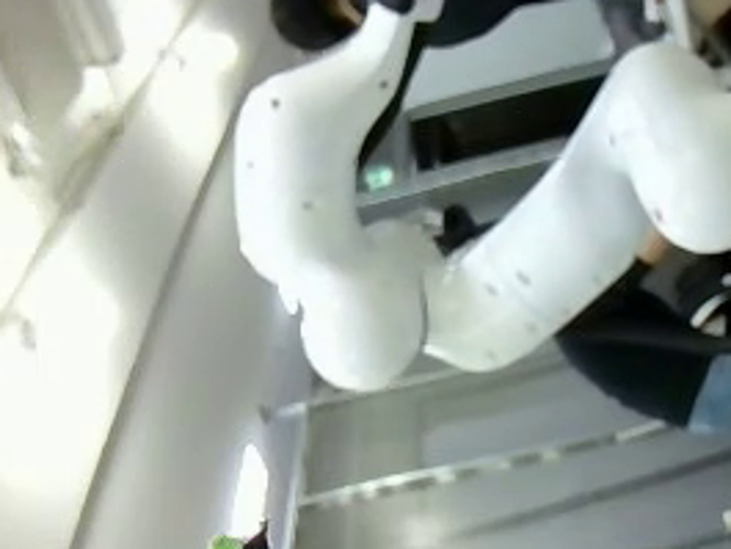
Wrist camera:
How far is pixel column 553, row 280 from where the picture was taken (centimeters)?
87.9
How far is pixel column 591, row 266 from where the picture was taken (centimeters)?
87.6
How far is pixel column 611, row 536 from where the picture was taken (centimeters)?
362.0
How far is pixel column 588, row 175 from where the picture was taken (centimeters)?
86.4
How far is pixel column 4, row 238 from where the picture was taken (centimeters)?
271.1
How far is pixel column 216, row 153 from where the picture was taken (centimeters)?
427.7
